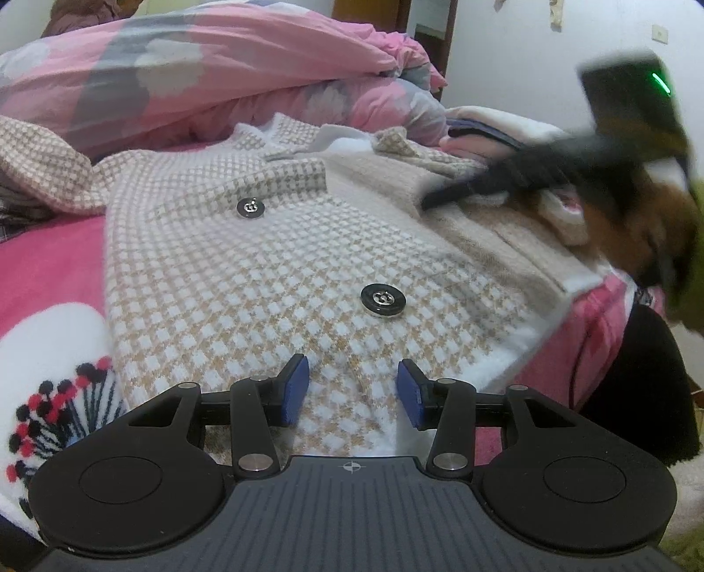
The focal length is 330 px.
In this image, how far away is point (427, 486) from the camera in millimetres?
57

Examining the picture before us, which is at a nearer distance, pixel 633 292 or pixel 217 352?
pixel 217 352

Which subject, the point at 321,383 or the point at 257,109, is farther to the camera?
the point at 257,109

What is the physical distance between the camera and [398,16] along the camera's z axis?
2063 millimetres

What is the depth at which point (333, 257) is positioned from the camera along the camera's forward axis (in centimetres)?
22.8

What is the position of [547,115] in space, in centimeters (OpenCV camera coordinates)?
(97.2, -86.8, 126.9)

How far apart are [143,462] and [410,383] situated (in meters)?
0.092

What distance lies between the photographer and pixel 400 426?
0.440 feet

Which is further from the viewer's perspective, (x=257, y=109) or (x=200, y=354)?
(x=257, y=109)

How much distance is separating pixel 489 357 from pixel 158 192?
0.347 meters

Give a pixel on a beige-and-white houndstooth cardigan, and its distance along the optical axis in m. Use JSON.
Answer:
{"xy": [247, 282], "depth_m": 0.192}

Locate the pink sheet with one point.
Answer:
(49,264)

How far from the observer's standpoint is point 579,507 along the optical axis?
0.135 feet

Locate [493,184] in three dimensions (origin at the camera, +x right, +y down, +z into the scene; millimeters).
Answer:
(80, -60, 170)

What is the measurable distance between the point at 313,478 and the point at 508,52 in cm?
206.0

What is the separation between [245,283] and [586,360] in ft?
0.868

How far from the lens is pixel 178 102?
463 mm

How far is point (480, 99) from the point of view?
162.3 centimetres

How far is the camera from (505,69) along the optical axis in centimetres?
139.3
